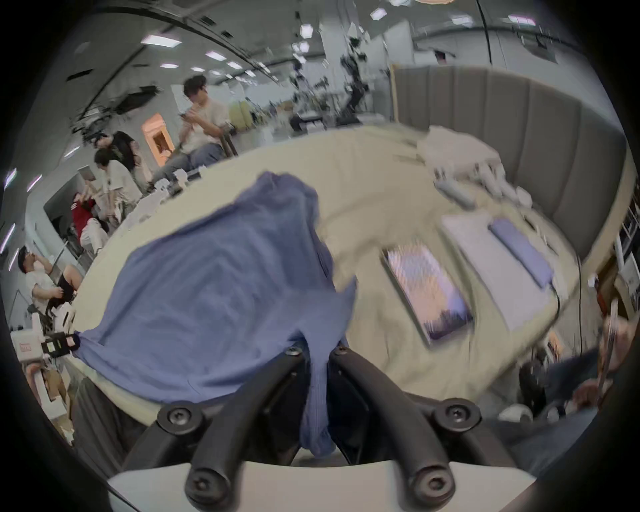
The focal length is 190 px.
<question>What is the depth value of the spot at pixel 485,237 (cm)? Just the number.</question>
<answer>25.2</answer>
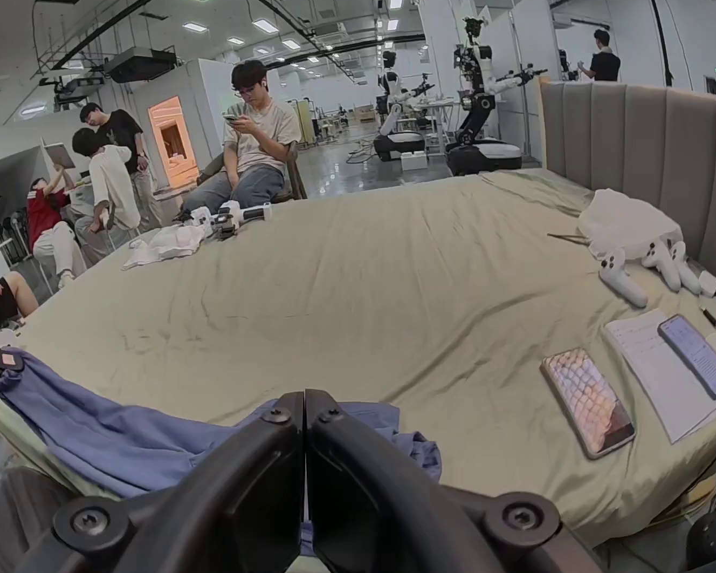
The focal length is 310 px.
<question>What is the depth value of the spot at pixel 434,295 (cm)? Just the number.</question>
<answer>52.1</answer>
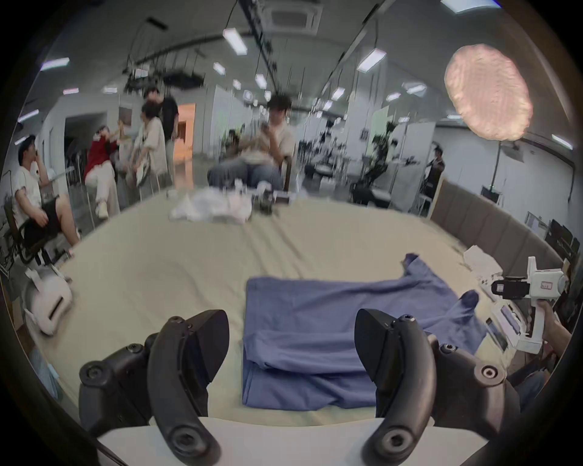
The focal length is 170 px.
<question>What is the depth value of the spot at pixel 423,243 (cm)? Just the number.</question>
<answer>70.5</answer>
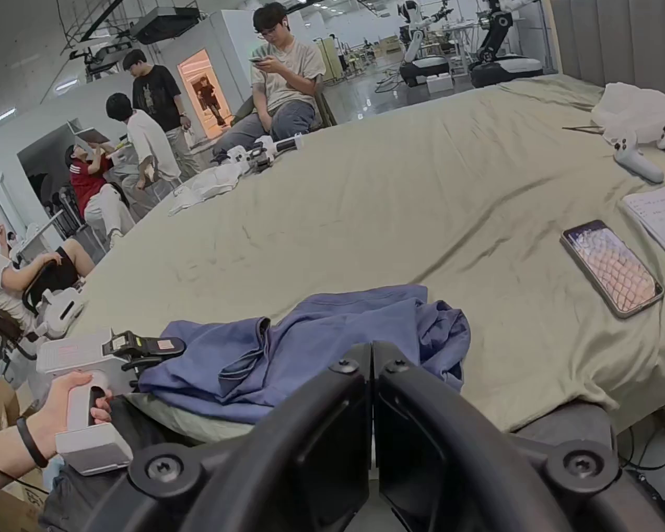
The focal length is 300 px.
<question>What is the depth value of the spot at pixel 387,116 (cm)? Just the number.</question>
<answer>102.0</answer>
